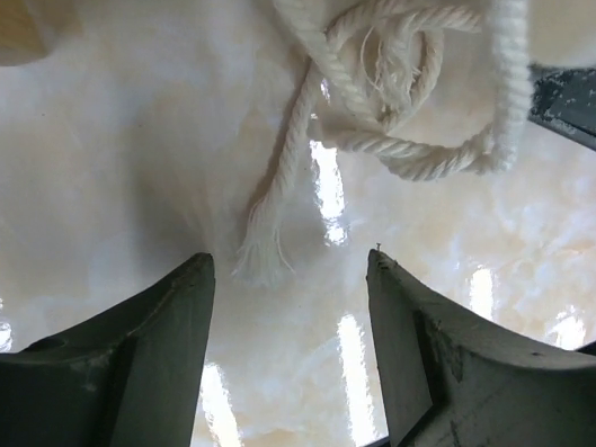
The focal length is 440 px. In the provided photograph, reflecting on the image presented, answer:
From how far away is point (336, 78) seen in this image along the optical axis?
5.73 inches

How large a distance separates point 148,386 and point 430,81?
0.14 meters

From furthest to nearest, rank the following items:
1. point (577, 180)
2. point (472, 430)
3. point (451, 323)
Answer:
point (577, 180) > point (451, 323) > point (472, 430)

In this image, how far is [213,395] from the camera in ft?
0.56

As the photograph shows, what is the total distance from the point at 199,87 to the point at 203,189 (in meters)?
0.03

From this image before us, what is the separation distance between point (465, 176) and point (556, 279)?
8.6cm

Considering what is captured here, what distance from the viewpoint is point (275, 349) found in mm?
173

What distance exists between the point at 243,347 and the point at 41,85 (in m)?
0.11

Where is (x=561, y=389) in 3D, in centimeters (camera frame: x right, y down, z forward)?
(2.8, 1.7, 4.7)

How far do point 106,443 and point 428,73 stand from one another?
0.15 meters

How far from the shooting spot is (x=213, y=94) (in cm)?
13.4

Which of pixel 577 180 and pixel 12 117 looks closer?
pixel 12 117

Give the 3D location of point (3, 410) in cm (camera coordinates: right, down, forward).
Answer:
(-3.2, 2.0, 4.7)

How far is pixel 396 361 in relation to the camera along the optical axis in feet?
0.36

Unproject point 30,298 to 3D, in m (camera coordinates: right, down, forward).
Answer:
(-0.083, 0.023, 0.134)

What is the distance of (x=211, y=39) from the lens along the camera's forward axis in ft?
0.42

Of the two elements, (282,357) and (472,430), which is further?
(282,357)

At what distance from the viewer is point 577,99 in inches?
4.79

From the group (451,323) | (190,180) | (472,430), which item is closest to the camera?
(472,430)

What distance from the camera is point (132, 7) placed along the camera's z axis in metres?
0.12

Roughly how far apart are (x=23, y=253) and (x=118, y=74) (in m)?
0.06

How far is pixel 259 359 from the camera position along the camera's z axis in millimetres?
172

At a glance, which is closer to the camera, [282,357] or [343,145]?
[343,145]
